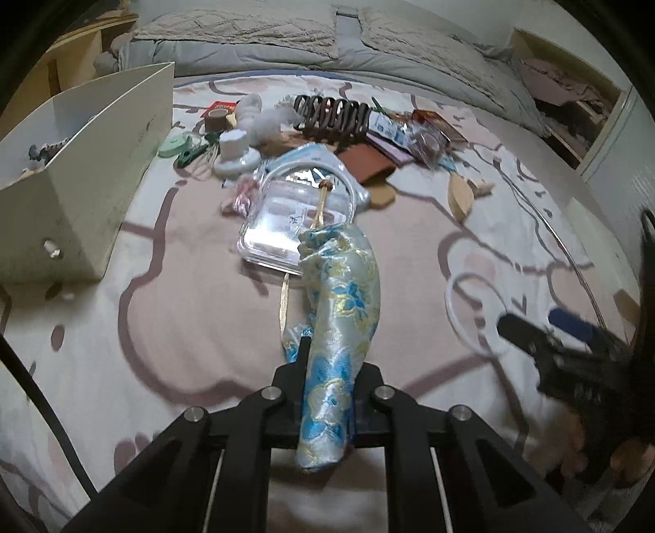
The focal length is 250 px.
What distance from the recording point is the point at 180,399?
114 mm

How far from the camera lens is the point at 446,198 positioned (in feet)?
0.855

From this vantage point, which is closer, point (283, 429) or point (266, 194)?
point (283, 429)

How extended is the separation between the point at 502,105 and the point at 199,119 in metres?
1.156

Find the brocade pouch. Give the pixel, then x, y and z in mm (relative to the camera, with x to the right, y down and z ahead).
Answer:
(340,312), at (6, 12, 94)

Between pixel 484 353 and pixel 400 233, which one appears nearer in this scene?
pixel 484 353

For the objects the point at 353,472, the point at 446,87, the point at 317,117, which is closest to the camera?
the point at 353,472

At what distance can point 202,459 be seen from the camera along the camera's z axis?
5.2cm

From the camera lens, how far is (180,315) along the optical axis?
0.141m

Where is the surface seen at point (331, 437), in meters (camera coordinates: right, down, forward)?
(0.002, 0.048, 0.067)

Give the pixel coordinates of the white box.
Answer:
(102,164)

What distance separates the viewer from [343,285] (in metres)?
0.100

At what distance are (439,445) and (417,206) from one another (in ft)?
0.741

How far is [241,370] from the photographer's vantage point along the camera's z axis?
133 millimetres

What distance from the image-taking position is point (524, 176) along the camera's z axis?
0.367 meters

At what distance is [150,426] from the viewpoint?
99 mm

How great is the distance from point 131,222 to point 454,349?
0.291 metres

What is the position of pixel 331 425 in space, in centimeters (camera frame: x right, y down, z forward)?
(0.2, 4.5, 6.9)

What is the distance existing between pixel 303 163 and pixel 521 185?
0.420 meters
